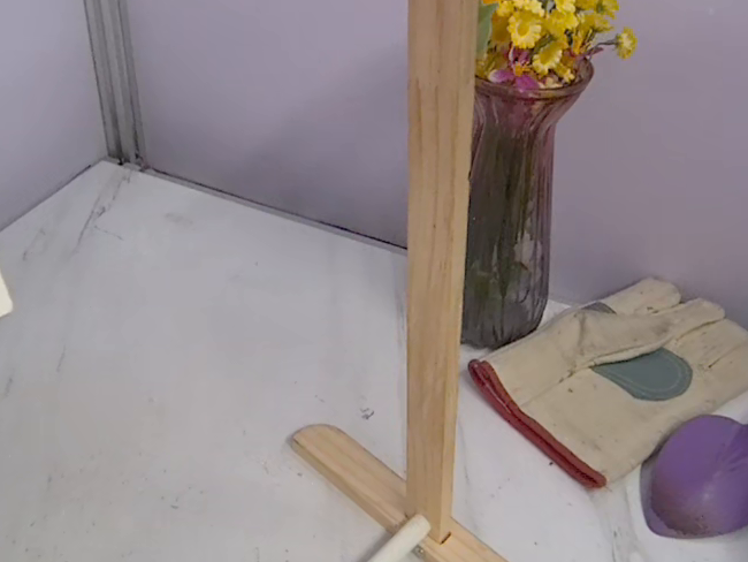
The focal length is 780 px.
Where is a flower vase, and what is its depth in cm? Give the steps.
Position in the image: (511, 142)
Edges: (513, 340), (533, 87)
Apparent size = sqrt((533 - 513)^2 + (340 - 87)^2) = 254 px
True size: about 20.0 cm
Distance from the camera = focal length * true size / apparent size = 780 * 20.0 / 254 = 61.4 cm
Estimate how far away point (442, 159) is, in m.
0.336
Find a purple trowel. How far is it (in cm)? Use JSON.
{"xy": [711, 473], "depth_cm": 51.9}
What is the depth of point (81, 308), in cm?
66.6
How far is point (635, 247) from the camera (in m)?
0.714
